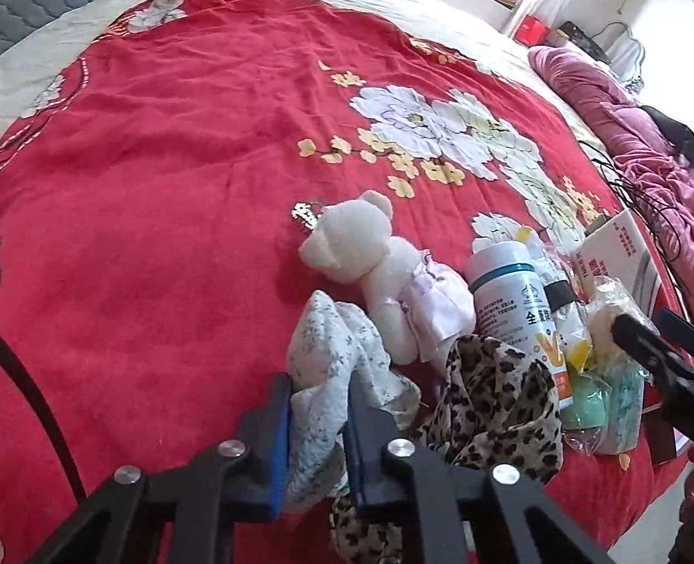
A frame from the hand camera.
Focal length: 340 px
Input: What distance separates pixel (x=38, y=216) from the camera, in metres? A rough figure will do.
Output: 0.14 metres.
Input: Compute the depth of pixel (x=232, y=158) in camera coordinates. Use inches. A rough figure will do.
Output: 8 inches.
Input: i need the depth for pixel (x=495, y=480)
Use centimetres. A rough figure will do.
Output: 6 centimetres.
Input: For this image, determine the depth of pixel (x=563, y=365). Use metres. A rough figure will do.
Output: 0.17 metres.
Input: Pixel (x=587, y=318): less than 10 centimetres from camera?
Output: No.
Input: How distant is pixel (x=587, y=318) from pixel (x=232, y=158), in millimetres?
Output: 269 millimetres.
